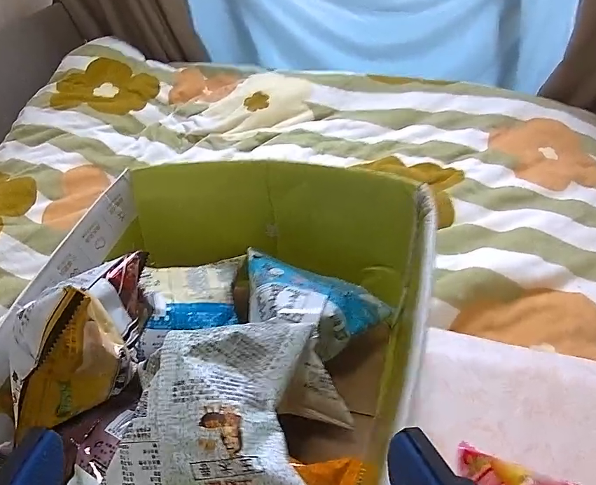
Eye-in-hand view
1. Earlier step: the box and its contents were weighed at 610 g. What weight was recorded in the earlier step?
The recorded weight was 610 g.
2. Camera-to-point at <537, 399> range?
29.1 cm
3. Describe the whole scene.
An open box with a green inside holds several shiny packets in white, blue, yellow and other colours. Behind it is bedding with orange and brown flowers and green wavy stripes, with a pale blue cloth hanging at the back. Two dark blue gripper tips show at the bottom, and part of a colourful packet lies on a pale pink surface at the right.
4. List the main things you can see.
Open box, packets, flowered bedding, blue cloth, gripper tips.
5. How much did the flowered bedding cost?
Can't tell from the photo.
